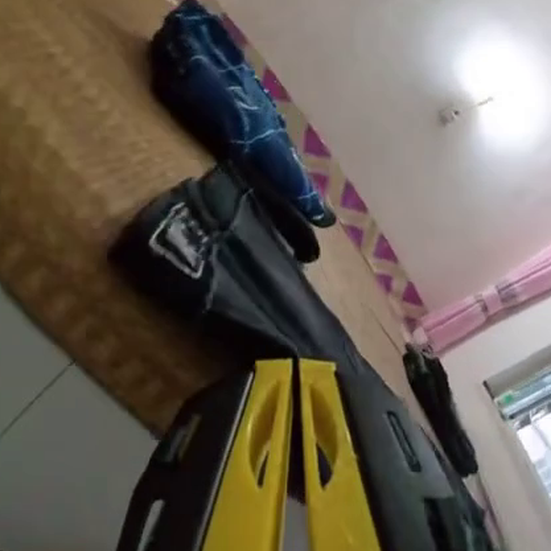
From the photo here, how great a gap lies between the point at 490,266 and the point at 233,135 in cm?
253.4

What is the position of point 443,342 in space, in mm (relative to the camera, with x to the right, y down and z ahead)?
(1150, 431, 2355)

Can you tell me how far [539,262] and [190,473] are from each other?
2.808 meters

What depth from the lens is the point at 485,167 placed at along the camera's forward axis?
216.6cm

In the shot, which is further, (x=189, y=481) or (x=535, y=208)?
(x=535, y=208)

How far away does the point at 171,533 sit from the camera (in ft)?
0.193

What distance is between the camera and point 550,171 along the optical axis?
6.908 ft

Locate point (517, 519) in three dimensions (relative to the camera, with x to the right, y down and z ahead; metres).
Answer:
(1.096, 1.055, 1.197)

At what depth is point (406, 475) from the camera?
2.74 inches

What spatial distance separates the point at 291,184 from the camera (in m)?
0.578

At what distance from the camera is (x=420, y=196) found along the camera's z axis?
91.12 inches

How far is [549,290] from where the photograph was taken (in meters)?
2.119

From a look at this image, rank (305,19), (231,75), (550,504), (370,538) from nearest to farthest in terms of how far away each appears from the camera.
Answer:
1. (370,538)
2. (231,75)
3. (550,504)
4. (305,19)

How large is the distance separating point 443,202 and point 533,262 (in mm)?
785

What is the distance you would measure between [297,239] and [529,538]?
165.5 cm

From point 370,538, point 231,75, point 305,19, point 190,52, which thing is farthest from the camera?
point 305,19

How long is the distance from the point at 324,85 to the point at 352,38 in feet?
1.065

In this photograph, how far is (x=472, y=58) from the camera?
1877 millimetres

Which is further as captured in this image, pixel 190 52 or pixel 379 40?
pixel 379 40

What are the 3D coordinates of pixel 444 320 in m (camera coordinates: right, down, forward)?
(1.141, 0.273, 2.342)

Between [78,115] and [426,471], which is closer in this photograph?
[426,471]

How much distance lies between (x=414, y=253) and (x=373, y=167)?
662 millimetres

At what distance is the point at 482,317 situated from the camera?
2.266m
